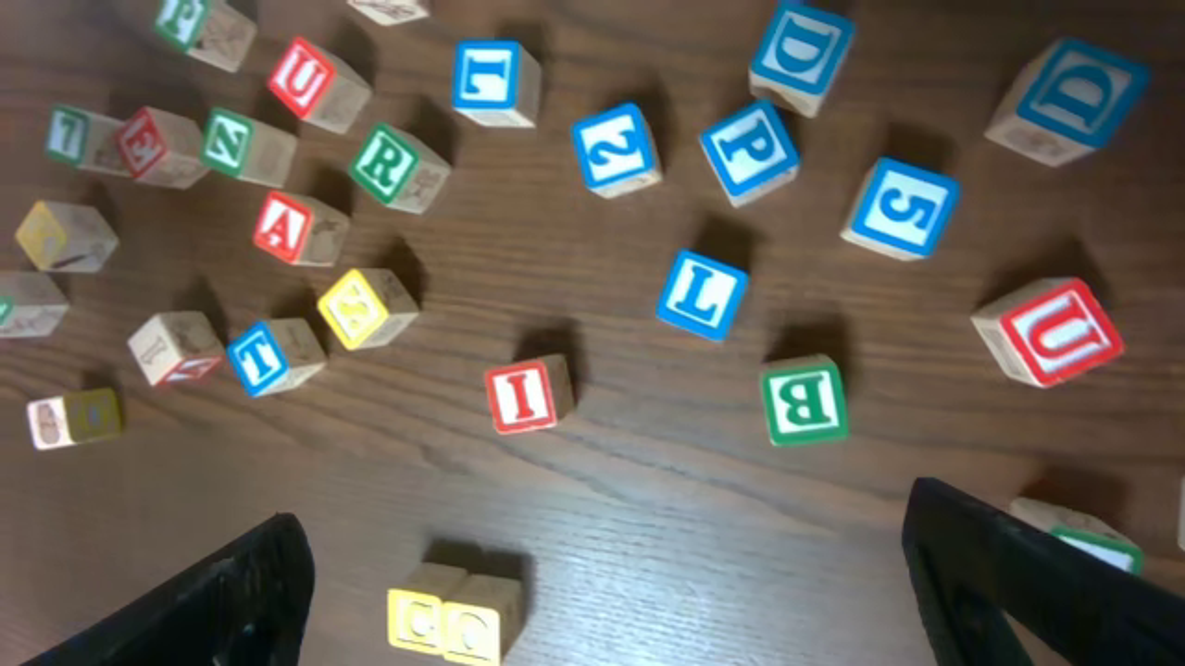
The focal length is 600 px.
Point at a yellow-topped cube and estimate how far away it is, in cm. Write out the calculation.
Location: (367, 306)
Opposite edges: (336, 332), (399, 283)
Size in the image = √((399 − 336)² + (332 − 283)²) = 80 px
True size ≈ 3.9 cm
Depth = focal length × true size / size in the image = 600 × 3.9 / 80 = 29.2 cm
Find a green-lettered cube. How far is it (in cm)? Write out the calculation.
Location: (800, 382)
Opposite edges: (798, 360), (811, 442)
Size in the image = √((811 − 798)² + (442 − 360)²) = 83 px
True size ≈ 3.3 cm
Depth = focal length × true size / size in the image = 600 × 3.3 / 83 = 23.9 cm
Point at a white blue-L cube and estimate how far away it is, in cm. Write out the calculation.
Location: (1080, 86)
Opposite edges: (1020, 75), (1115, 132)
Size in the image = √((1115 − 1020)² + (132 − 75)²) = 111 px
True size ≈ 3.6 cm
Depth = focal length × true size / size in the image = 600 × 3.6 / 111 = 19.5 cm
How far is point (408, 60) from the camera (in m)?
0.308
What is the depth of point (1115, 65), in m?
0.203
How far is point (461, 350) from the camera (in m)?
0.309
